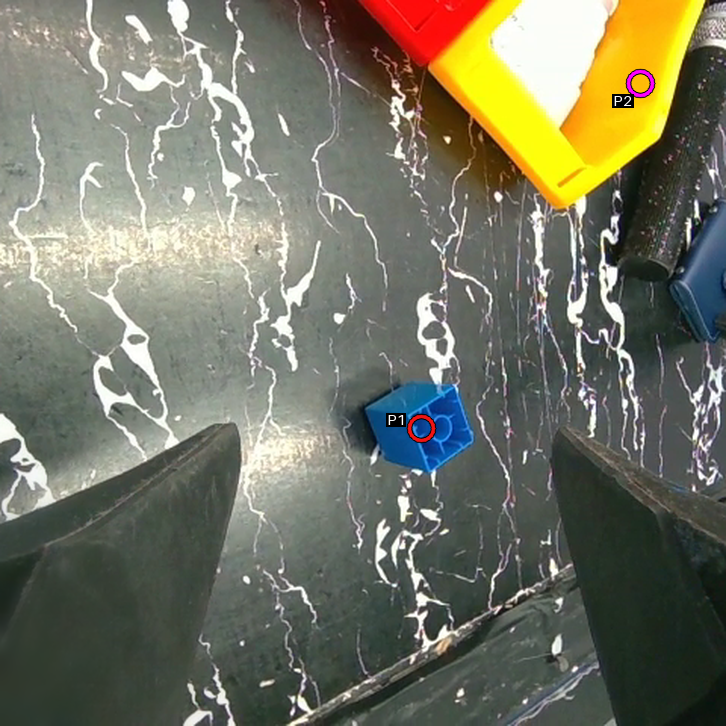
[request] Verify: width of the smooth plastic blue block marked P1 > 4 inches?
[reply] no
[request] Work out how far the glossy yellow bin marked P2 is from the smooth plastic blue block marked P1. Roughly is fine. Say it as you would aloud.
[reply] ten inches
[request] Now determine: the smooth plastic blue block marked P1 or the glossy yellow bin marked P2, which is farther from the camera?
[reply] the glossy yellow bin
